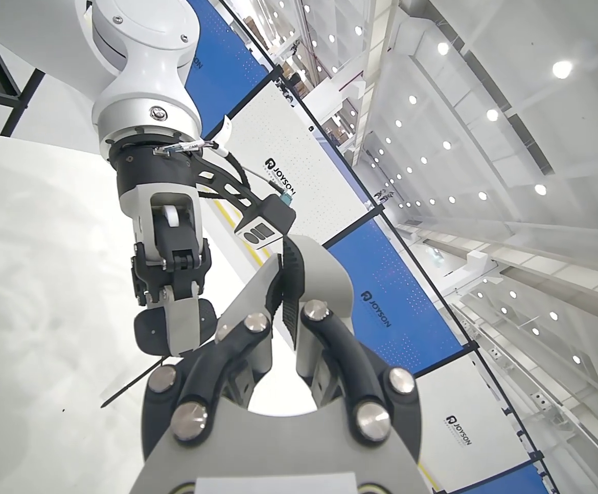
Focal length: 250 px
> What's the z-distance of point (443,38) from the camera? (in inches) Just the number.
122.5
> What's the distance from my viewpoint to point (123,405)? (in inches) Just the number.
10.6
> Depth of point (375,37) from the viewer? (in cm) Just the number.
328.2
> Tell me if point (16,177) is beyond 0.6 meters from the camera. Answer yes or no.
no
